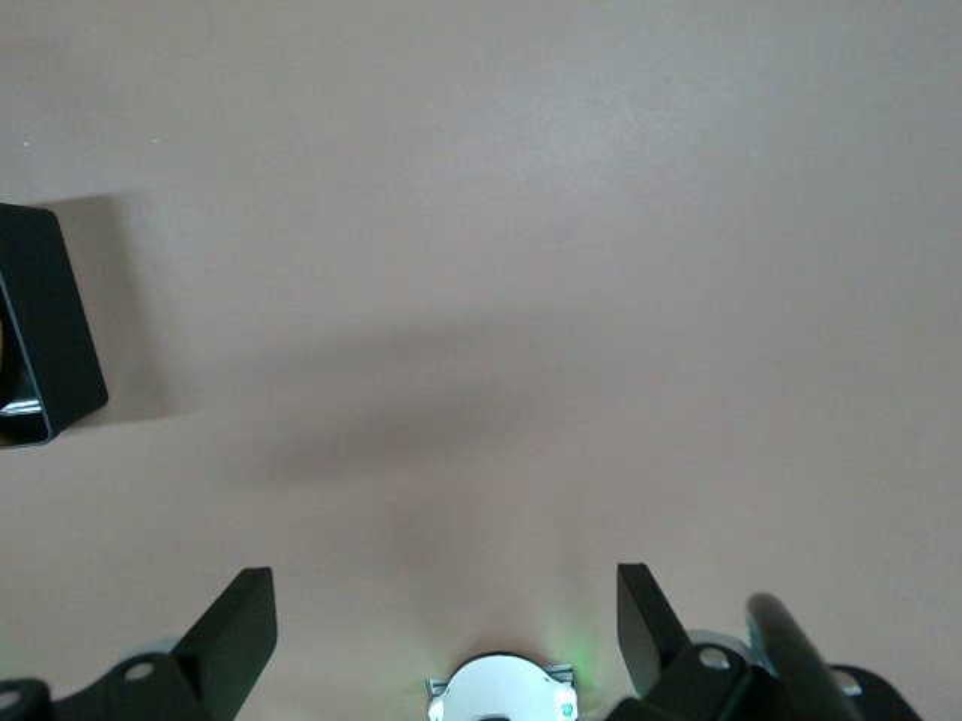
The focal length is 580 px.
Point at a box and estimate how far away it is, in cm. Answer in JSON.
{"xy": [45, 332], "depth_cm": 56.9}
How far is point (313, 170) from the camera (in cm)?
59.5
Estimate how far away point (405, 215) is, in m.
0.60
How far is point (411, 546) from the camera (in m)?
0.69
